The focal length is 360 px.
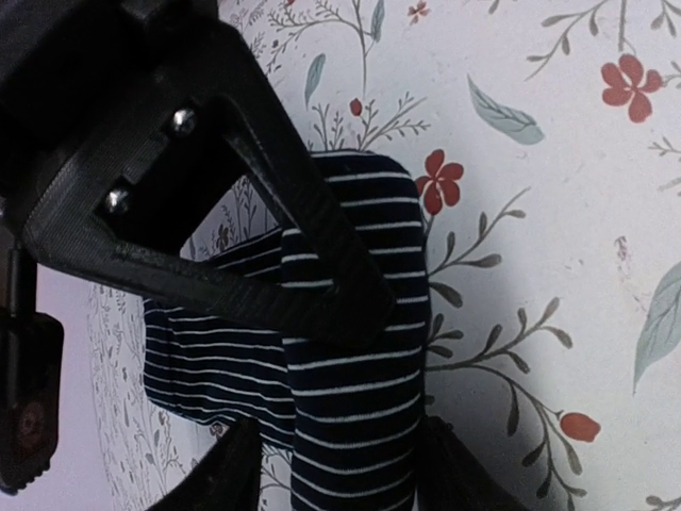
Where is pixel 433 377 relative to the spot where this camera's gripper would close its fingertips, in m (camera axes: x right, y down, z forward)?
(0.027, -0.015, 0.004)

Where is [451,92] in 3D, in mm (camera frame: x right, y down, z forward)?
(36, -49, 102)

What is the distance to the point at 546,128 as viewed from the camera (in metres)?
0.081

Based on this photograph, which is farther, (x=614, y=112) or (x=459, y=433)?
(x=459, y=433)

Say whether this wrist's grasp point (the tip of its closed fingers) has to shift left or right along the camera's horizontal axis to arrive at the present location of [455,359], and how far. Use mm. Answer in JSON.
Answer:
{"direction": "right", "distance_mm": 32}

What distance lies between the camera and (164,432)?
9.03 inches

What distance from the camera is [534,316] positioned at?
80 mm

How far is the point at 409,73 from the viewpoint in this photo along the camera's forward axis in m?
0.114

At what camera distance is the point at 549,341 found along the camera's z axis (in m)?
0.077

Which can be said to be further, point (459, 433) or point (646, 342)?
point (459, 433)

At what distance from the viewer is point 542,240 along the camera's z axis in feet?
0.266

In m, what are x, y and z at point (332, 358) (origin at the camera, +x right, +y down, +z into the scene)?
(-0.001, 0.026, 0.085)

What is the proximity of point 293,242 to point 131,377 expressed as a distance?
30.0cm

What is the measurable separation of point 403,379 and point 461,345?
1.9cm

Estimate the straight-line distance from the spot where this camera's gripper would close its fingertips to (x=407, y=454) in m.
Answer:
0.021

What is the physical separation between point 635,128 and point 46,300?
2.160 feet

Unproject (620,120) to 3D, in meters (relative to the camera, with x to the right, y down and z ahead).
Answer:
(0.071, -0.032, 0.067)

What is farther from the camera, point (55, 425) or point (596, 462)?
point (55, 425)

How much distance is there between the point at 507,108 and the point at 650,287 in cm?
6.1

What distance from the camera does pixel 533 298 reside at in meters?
0.081

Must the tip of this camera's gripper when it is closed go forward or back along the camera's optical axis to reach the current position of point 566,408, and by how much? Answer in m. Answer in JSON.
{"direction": "back", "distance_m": 0.023}

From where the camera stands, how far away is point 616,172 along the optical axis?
6.8 cm

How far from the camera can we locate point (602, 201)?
71 millimetres

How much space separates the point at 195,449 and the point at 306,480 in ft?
0.490

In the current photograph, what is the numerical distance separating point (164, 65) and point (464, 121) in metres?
0.082
